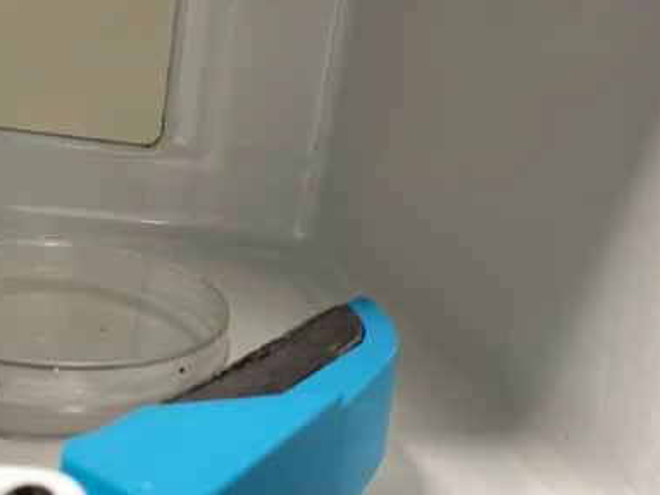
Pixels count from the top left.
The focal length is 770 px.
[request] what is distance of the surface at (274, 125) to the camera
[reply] 0.344m, roughly.
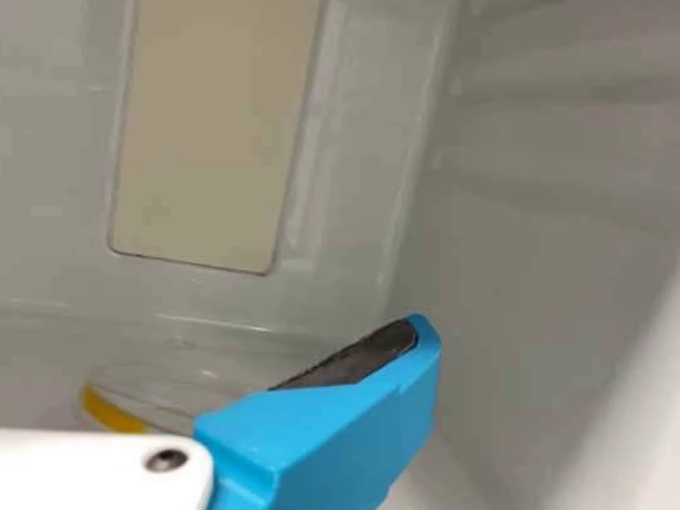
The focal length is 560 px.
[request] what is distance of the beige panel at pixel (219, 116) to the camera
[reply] 0.318m, roughly.
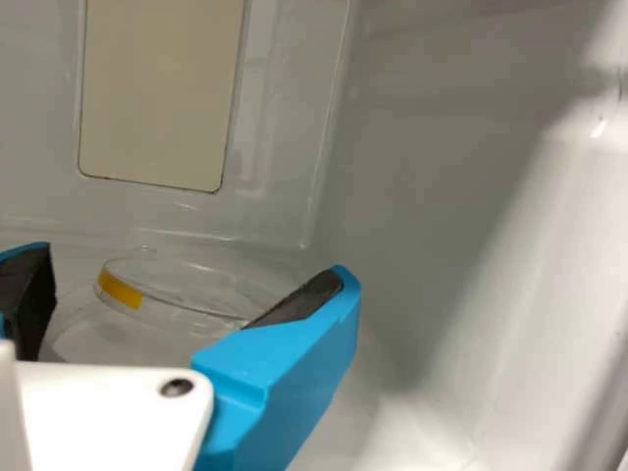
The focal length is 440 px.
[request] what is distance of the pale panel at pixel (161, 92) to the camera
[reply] 0.300m, roughly.
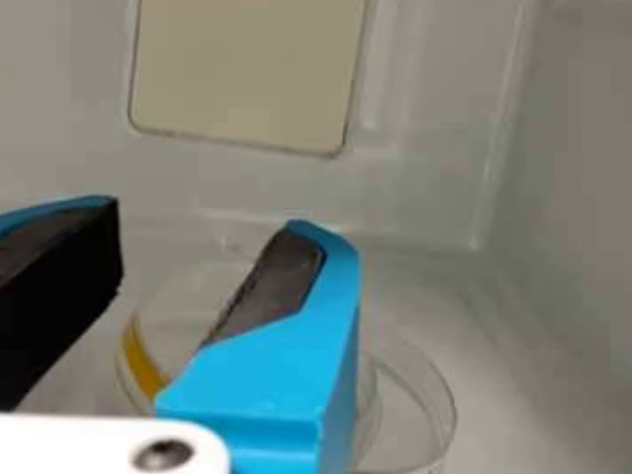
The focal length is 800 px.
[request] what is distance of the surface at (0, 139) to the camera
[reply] 0.365m, roughly.
